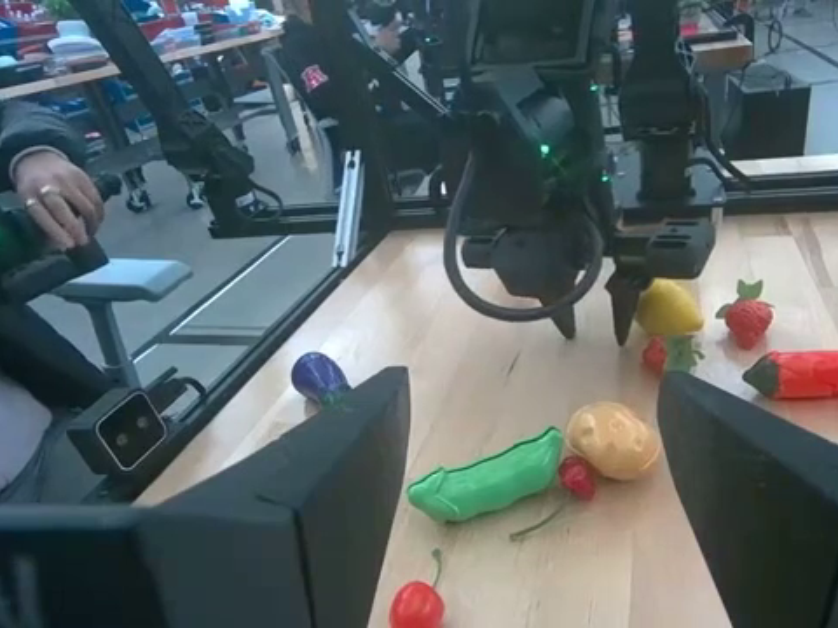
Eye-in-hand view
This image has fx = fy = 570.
Question: how long the pea pod at (475, 489) is? Answer in centimeters. Digits only.
Answer: 9

Question: Say the depth of the pea pod at (475, 489). Answer in centimeters. Digits only.
Answer: 31

Question: I'm wondering whether the pea pod at (475, 489) is less wide than 5 centimetres.
Answer: Yes.

